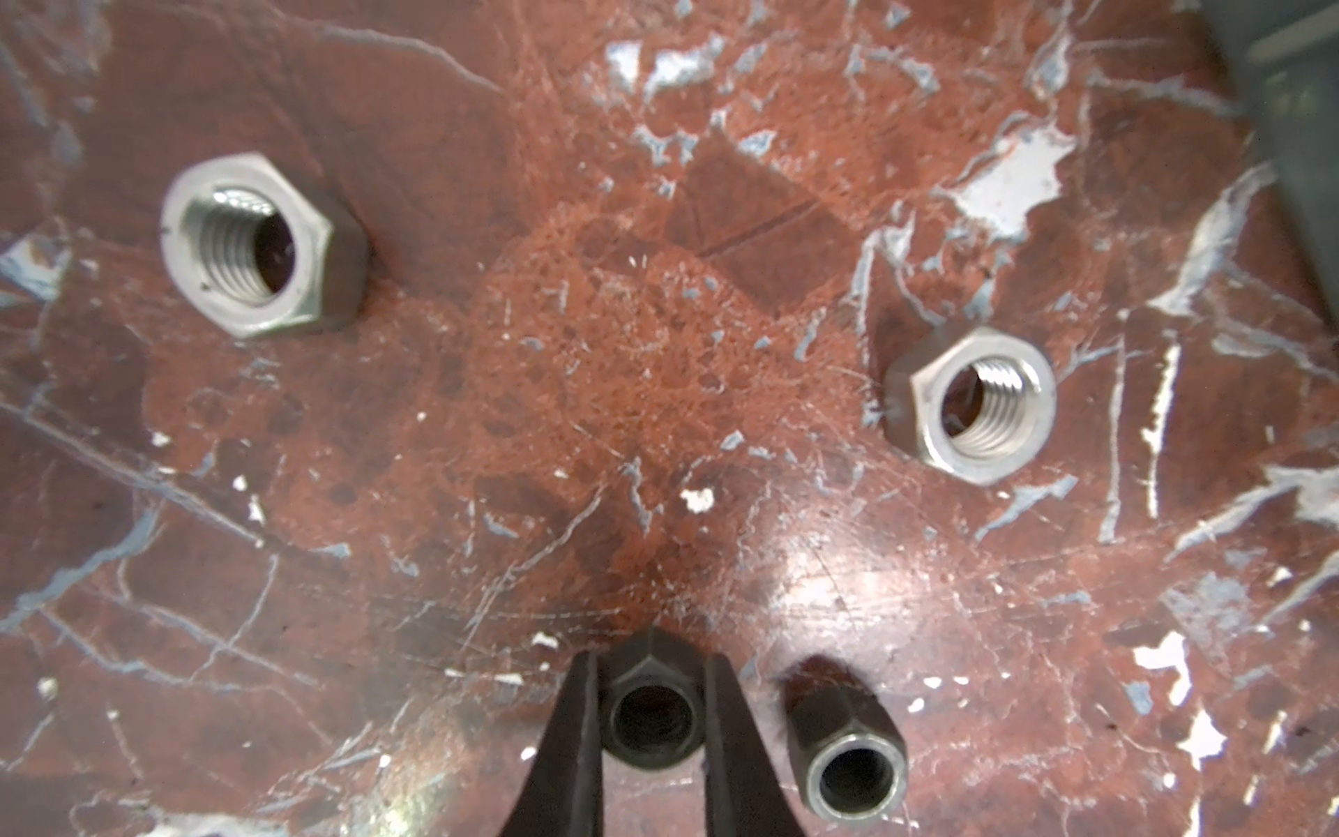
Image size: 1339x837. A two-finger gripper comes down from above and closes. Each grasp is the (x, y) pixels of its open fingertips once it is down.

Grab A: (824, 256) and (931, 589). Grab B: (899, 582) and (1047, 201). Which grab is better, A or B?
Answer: B

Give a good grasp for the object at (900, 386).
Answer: [[909, 521], [994, 262]]

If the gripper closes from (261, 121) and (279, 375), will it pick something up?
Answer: Yes

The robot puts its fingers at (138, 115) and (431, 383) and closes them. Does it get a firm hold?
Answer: Yes

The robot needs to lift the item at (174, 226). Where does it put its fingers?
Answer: [[288, 402], [294, 93]]

